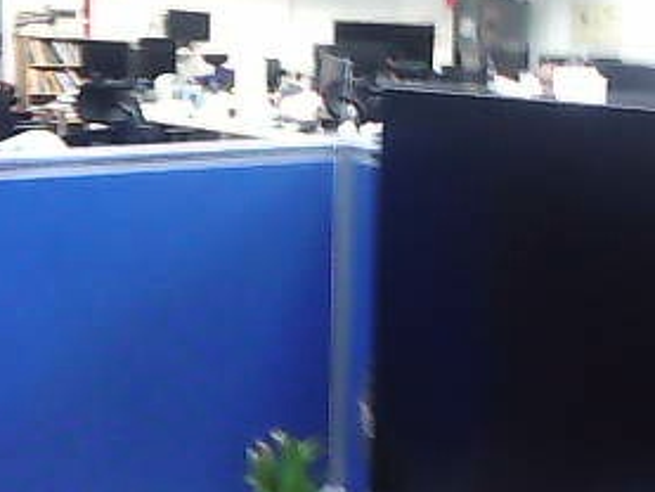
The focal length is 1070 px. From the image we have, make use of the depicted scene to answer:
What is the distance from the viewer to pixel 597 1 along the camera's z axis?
6159 millimetres

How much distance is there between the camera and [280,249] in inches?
44.19

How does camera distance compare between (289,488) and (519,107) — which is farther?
(289,488)

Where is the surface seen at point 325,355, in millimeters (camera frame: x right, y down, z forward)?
(-2, 119, 1187)

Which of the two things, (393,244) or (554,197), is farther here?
(393,244)

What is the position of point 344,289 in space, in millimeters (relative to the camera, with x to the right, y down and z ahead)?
(18, 46, 1156)

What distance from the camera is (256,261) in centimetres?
110.4

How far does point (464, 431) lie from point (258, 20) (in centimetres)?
653.6

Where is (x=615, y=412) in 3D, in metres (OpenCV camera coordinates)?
(0.197, 0.114, 0.735)

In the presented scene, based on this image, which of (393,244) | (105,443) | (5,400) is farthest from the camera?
(105,443)

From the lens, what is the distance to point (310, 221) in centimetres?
114.3

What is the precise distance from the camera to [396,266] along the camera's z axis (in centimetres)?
88.1

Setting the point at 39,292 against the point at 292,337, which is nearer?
the point at 39,292

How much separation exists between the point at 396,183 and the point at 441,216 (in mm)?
54

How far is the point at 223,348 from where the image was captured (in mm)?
1096

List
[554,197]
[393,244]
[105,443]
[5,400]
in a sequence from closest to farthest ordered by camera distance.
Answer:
[554,197], [393,244], [5,400], [105,443]

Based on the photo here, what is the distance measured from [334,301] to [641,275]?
512 mm

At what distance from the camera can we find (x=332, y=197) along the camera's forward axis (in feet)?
3.800

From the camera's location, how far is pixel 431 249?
849mm

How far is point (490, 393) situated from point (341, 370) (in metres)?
0.370

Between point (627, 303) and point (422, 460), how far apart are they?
24.8 centimetres

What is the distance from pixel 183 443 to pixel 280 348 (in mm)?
138

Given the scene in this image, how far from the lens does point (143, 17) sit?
7.496 meters
